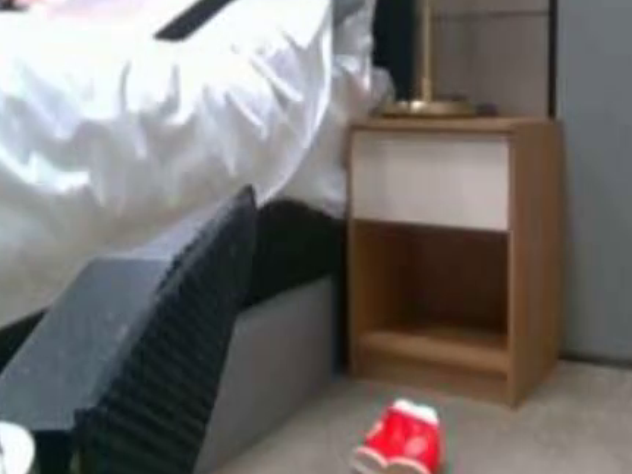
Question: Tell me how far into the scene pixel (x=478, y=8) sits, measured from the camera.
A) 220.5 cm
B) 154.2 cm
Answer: B)

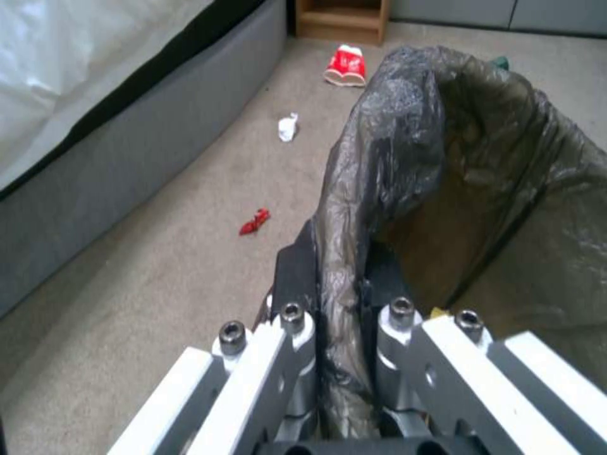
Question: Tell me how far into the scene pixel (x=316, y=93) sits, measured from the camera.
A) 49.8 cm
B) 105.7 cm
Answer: B)

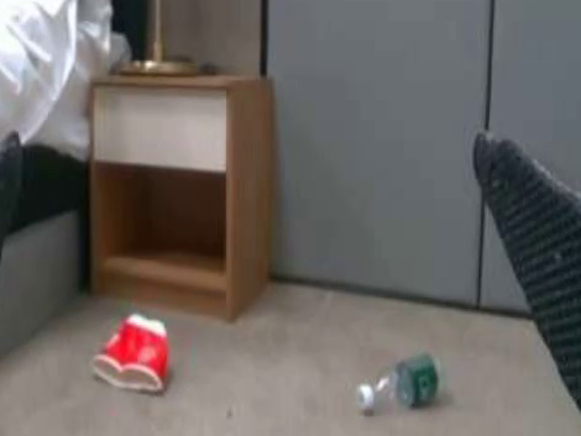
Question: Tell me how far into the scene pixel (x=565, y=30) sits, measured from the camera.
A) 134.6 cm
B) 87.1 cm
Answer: A)

